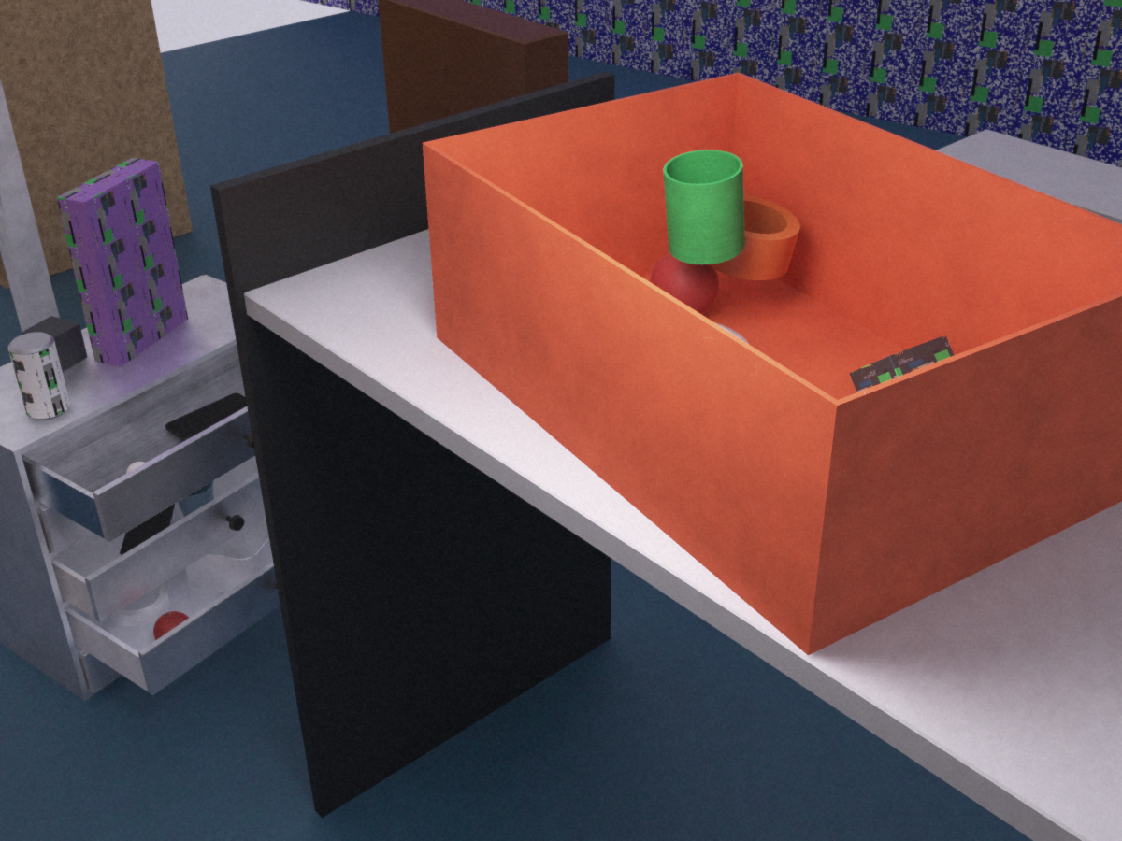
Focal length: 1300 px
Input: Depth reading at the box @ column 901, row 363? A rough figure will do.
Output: Estimated at 122 cm.
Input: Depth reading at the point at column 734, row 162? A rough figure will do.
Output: Estimated at 128 cm.
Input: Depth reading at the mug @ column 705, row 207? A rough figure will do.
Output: Estimated at 125 cm.
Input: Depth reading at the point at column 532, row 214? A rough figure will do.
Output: Estimated at 114 cm.
